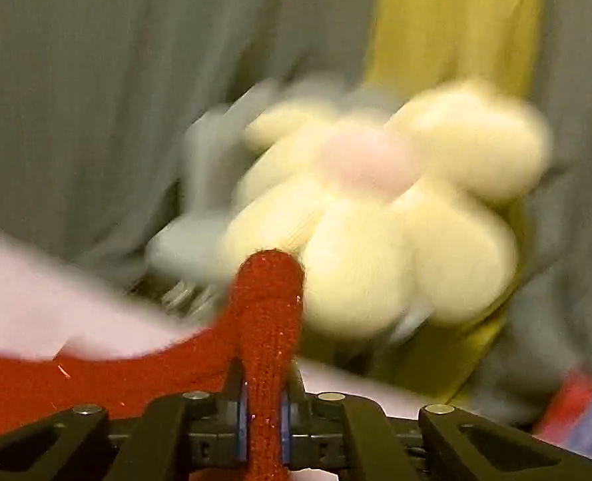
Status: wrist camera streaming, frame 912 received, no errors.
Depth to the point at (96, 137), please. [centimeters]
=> 113.7
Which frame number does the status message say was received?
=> Frame 912
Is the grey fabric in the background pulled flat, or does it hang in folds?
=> The grey fabric hangs in loose folds.
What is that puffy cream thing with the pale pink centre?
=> It is a soft, flower-shaped cushion or plush.
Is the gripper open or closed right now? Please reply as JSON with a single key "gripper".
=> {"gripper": "closed"}
